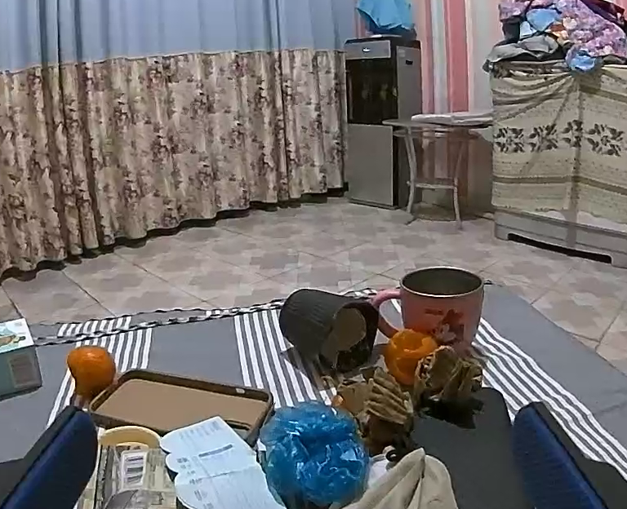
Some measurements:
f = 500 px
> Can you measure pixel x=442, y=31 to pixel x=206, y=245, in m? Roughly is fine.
1.9 meters
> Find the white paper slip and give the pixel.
x=239, y=504
